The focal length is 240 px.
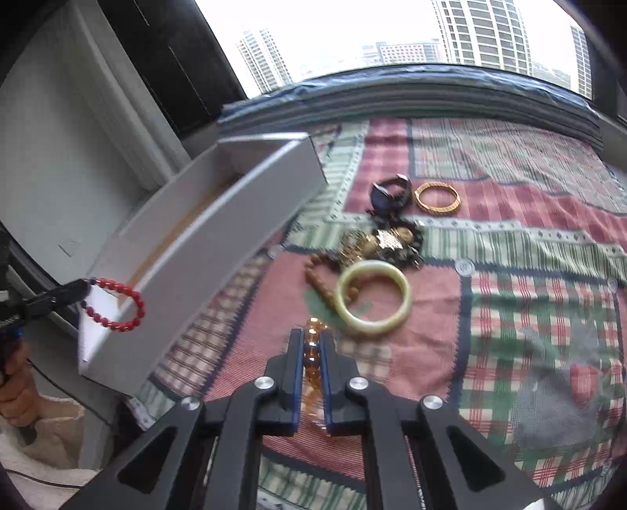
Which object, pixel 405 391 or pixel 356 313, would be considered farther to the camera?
pixel 356 313

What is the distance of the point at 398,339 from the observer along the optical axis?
0.679 ft

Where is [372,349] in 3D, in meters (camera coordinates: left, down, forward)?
(-0.059, 0.073, 0.211)

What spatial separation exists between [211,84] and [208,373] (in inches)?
38.46

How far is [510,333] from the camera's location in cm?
15.9

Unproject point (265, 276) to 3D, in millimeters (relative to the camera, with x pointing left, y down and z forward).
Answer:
(58, 7, 318)

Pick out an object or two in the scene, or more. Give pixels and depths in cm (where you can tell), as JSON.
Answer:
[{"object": "orange bead necklace", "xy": [312, 355]}, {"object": "pale green bangle", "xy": [374, 297]}, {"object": "dark watch", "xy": [387, 192]}, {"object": "patchwork cloth", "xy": [509, 283], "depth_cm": 18.8}, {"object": "brown bead bracelet", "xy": [316, 280]}, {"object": "gold bangle", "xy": [437, 198]}]

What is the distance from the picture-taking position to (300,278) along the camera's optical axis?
0.296 meters

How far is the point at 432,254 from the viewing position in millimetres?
248

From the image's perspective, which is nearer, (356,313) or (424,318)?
(424,318)

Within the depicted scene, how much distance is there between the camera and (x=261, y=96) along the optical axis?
65.1 centimetres

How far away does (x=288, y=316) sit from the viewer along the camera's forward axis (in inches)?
10.56

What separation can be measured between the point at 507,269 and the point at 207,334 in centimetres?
37.1

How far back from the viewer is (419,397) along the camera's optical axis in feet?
0.549

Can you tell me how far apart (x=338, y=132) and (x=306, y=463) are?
62.5 cm

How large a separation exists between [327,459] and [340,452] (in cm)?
1.4

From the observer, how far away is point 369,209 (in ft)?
1.039
